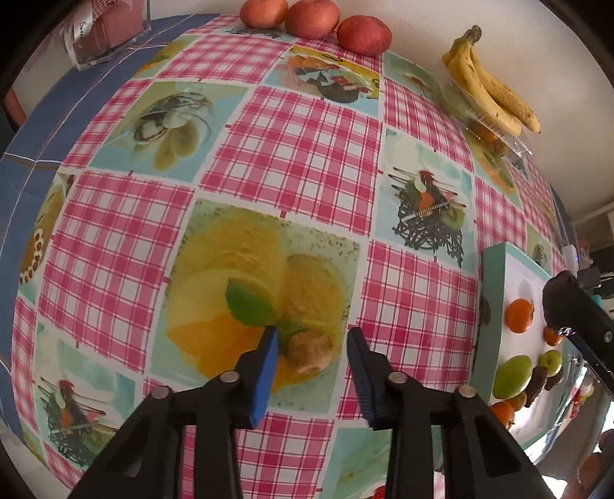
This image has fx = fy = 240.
Q1. Measure the width of the small brown round fruit located at (310, 349) from the image.
A1. Somewhere near 24 mm.

